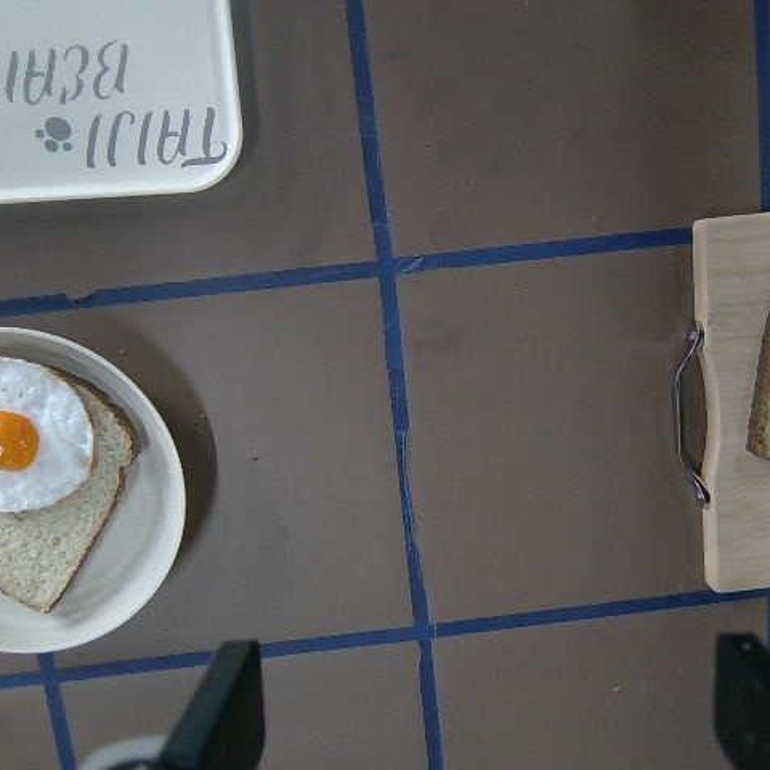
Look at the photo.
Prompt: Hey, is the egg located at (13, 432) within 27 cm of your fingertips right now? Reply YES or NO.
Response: NO

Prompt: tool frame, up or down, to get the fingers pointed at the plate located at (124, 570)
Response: down

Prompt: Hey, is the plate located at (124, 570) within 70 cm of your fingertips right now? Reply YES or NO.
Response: YES

